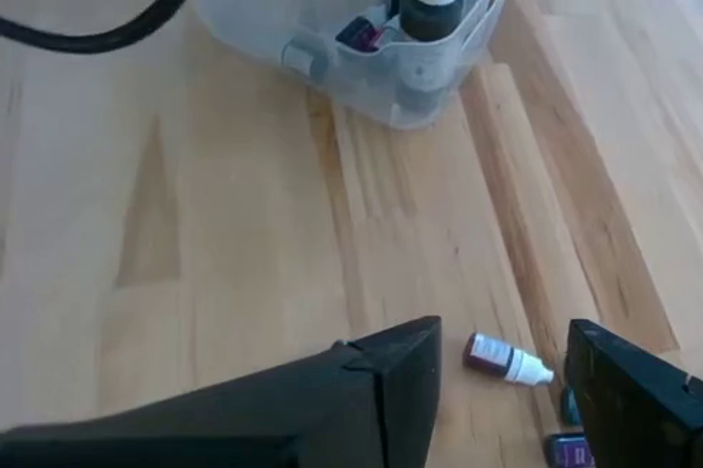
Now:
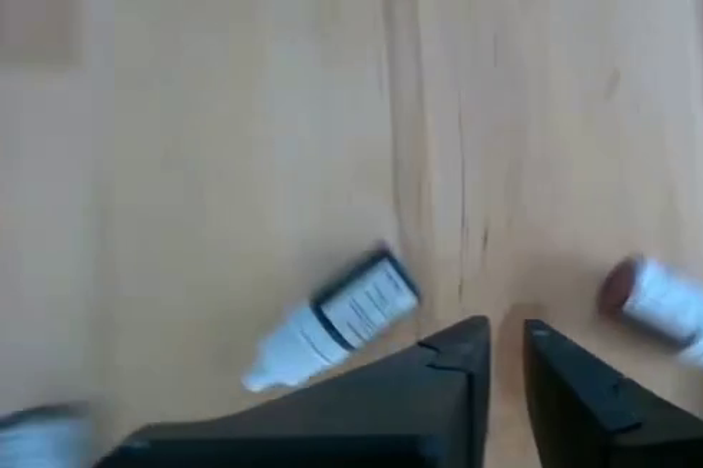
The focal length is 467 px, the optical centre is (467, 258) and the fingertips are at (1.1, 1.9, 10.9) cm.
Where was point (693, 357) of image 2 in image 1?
[512, 377]
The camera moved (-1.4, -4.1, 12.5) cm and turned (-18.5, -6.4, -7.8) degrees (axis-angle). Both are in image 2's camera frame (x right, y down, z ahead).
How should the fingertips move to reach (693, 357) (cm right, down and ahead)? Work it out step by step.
In image 1: (512, 377)
Lens distortion: small
Without the rotation = (512, 377) rotated by (18.5, 6.4, 7.8) degrees = (557, 233)
Shift in x = 557 − 693 = -136 px
Pixels from centre = 557 − 467 = 90 px
Depth = (focal length × move right − pixels from centre × move ahead) / shift = (467 × (-1.4) − 90 × 12.5) / (-136) = (-653.8 − 1125) / (-136) = -1778.8 / (-136) = 13.1 cm
Right of the camera = (x − centre x) × depth / focal length = (693 − 467) × 13.1 / 467 = 6.3 cm
Down from the camera = (y − centre y) × depth / focal length = (357 − 258) × 13.1 / 467 = 2.8 cm
From the fingertips = (right, down, depth) − fingertips = (6.3, 2.8, 13.1) − (1.1, 1.9, 10.9) = (5.2, 0.9, 2.2) cm
Between the fingers? no
